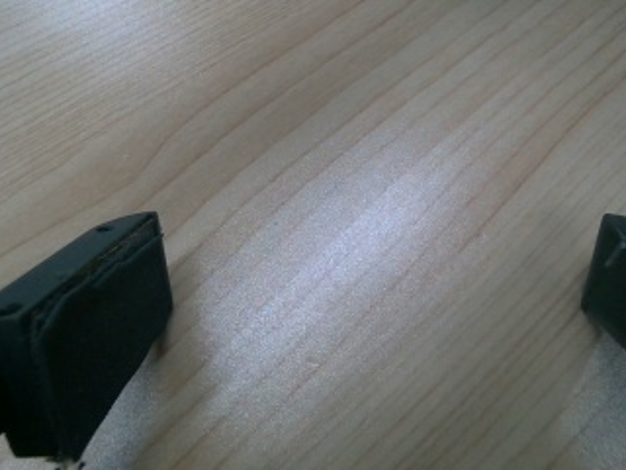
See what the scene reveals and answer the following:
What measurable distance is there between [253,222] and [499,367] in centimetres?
6.5

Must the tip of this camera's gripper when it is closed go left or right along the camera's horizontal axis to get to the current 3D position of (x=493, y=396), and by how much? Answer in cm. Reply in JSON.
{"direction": "right", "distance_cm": 1.8}

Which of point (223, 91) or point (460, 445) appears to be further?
point (223, 91)

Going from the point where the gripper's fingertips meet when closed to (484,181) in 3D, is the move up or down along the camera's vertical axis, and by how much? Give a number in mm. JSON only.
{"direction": "up", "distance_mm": 20}

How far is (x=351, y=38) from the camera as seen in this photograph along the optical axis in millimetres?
127

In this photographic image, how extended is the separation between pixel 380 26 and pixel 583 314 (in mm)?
99

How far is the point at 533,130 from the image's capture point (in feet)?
0.364

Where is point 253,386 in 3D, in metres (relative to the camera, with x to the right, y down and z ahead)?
(-0.012, 0.032, 0.090)

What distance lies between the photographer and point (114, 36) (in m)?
0.131

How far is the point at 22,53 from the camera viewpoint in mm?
130

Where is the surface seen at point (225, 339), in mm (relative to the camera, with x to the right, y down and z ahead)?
(-19, 23, 94)

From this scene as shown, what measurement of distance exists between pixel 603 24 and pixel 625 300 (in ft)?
0.330

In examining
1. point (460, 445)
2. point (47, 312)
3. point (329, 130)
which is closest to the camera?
point (47, 312)

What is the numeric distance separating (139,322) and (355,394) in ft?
0.146

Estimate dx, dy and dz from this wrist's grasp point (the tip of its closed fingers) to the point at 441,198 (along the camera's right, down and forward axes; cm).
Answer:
(1.2, -1.6, -0.7)

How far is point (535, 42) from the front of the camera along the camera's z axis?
4.84 inches

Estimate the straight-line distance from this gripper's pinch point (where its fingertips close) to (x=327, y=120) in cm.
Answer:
4.1

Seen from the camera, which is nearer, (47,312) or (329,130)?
(47,312)

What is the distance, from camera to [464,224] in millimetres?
101

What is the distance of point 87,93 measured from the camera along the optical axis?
0.123 metres

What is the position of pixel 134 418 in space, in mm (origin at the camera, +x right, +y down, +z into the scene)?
(-36, 37, 89)

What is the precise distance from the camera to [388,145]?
0.111m

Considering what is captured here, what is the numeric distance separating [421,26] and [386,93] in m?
0.029

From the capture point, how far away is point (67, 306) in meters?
0.060

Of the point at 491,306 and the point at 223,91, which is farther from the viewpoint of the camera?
the point at 223,91

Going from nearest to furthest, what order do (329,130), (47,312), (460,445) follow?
(47,312), (460,445), (329,130)
